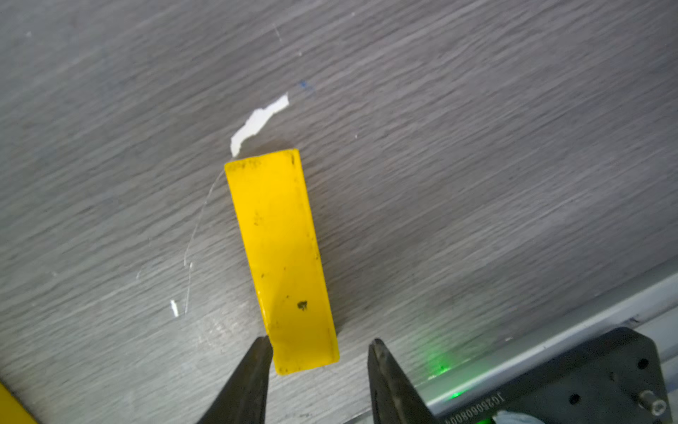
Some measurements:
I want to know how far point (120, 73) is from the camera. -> Maybe 9.6 cm.
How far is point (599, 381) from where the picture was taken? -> Roughly 11.9 cm.
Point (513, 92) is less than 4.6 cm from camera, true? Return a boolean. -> false
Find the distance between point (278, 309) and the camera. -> Roughly 9.9 cm.
